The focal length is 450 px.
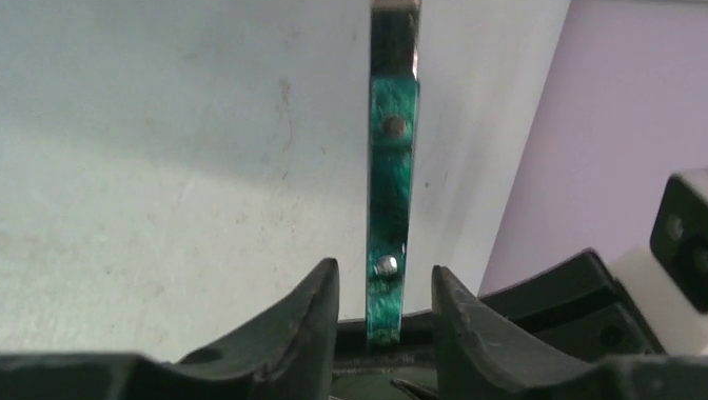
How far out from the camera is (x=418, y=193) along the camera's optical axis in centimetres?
45.6

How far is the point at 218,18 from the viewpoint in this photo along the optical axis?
0.218 m

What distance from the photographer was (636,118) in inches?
28.86

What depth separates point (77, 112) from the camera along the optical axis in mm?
179

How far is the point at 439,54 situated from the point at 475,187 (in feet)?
0.788

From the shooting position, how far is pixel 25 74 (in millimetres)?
164

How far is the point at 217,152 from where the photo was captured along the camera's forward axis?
238mm

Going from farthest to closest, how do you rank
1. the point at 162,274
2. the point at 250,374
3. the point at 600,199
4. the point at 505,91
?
the point at 600,199, the point at 505,91, the point at 162,274, the point at 250,374

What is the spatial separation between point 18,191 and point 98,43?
6.1 centimetres

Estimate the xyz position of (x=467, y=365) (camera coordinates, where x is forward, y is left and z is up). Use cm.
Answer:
(7.9, -2.0, -3.0)

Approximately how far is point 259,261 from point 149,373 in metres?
0.251

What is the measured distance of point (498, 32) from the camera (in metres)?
0.523

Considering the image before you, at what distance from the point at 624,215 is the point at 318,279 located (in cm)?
75.4

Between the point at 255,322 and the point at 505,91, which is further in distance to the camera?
the point at 505,91

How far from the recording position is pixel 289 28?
255 millimetres

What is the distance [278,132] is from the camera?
270 mm

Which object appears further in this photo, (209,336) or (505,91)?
(505,91)

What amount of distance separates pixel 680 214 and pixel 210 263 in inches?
8.77

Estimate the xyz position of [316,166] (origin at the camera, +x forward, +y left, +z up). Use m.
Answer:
(0.306, 0.024, 0.022)

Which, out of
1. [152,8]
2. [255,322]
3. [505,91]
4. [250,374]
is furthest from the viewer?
[505,91]

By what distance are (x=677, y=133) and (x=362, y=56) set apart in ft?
2.121

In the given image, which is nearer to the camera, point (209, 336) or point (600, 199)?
point (209, 336)

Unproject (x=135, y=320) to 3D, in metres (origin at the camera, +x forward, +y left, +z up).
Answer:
(0.223, 0.104, -0.058)
